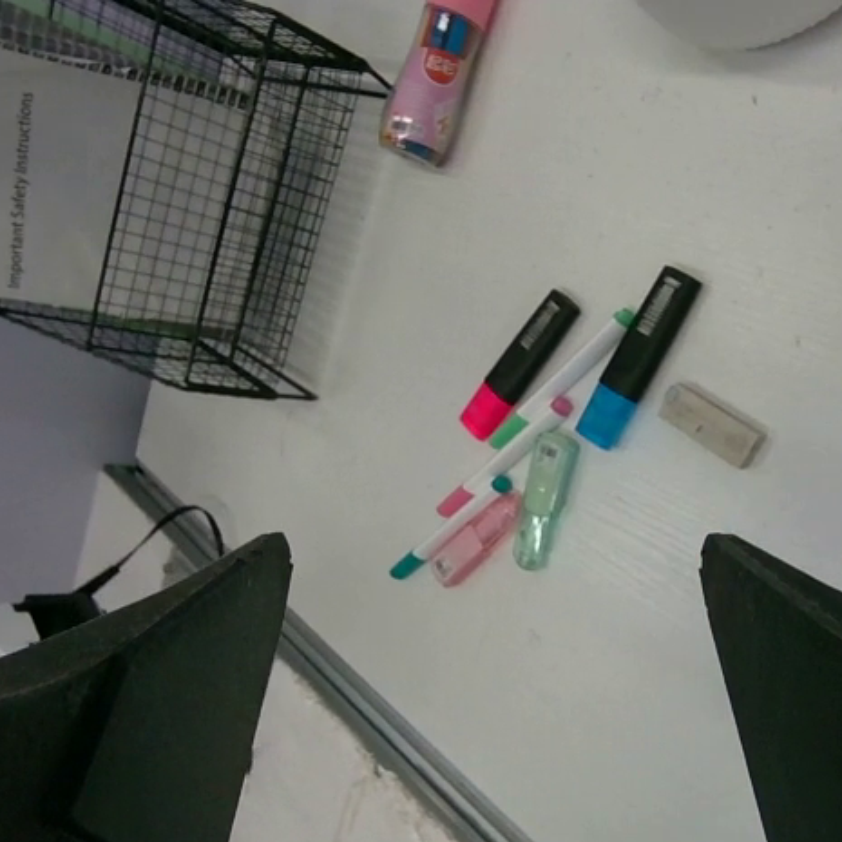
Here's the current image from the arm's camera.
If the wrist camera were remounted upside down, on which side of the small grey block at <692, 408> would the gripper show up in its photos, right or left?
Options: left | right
right
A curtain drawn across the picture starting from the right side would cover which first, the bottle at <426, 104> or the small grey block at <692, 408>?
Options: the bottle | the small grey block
the small grey block
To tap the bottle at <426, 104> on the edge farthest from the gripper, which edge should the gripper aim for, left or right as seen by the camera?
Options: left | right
left
